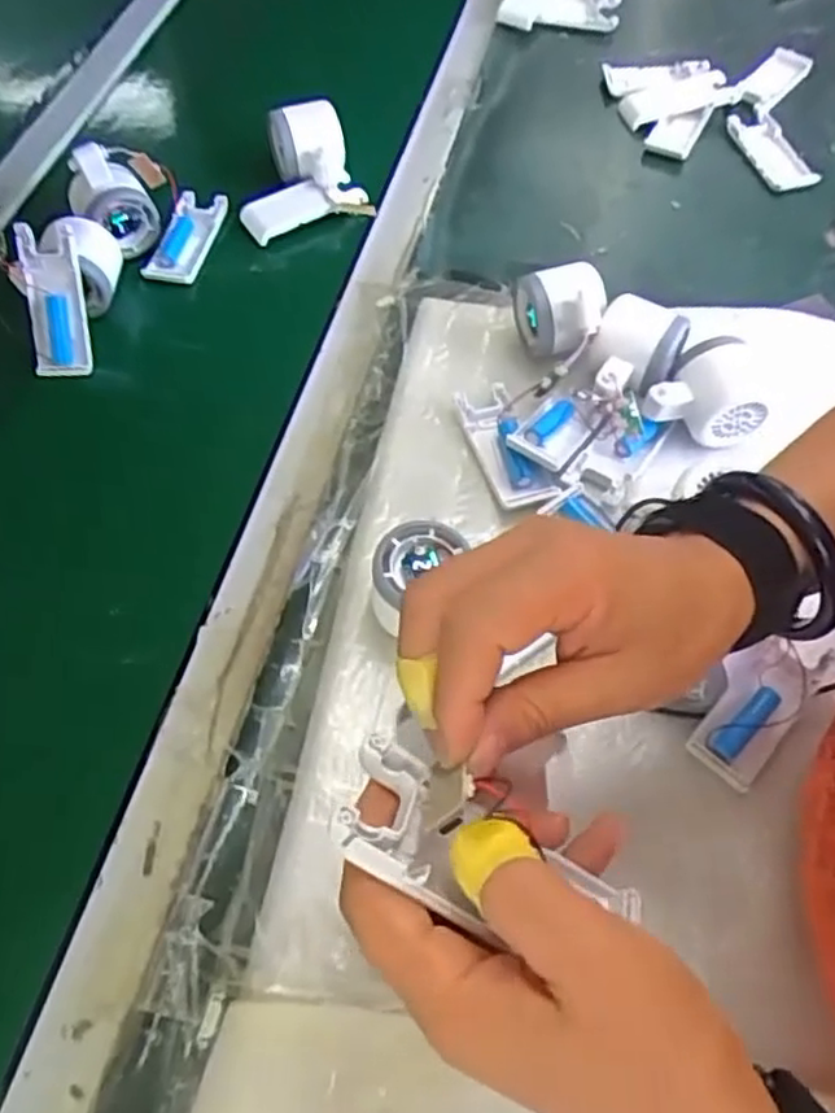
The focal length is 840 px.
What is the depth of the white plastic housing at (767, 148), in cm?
76.5
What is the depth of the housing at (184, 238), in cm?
69.8
